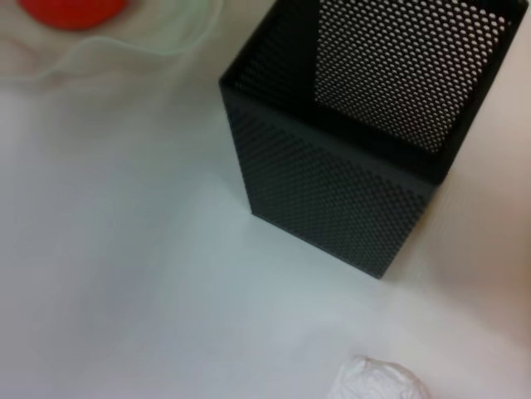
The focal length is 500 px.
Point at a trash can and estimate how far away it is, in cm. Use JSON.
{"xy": [353, 97], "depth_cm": 24.0}
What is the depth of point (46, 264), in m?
0.246
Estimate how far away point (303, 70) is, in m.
0.214
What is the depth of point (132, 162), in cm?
26.3
